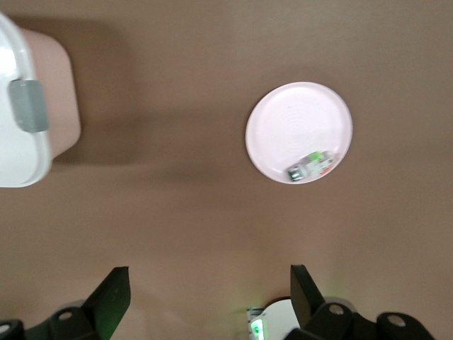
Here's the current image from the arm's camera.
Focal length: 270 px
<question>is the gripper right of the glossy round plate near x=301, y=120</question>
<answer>no</answer>
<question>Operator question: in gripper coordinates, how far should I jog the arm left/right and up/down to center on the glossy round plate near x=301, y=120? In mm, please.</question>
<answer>right: 145 mm; up: 112 mm</answer>
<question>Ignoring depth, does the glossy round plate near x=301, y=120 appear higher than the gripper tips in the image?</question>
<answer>yes</answer>
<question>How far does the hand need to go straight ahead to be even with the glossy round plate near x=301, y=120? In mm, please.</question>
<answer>about 341 mm</answer>
